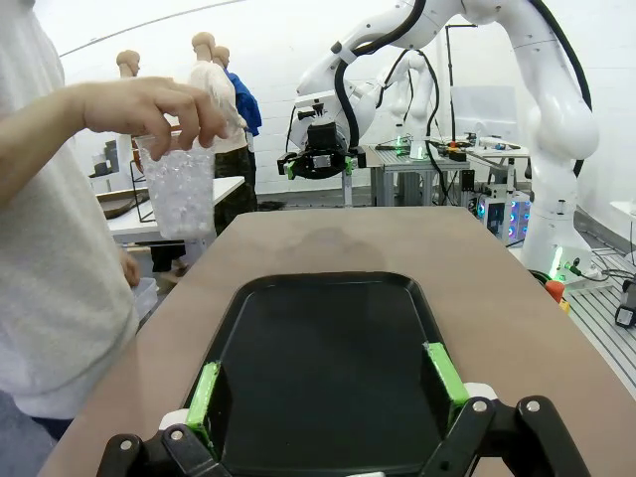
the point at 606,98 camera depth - 215 centimeters
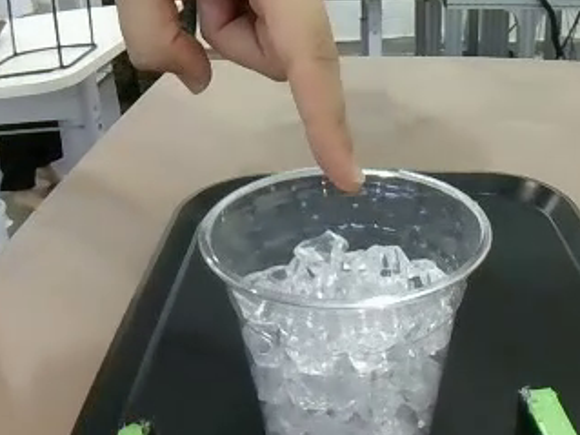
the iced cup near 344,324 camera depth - 18 centimeters
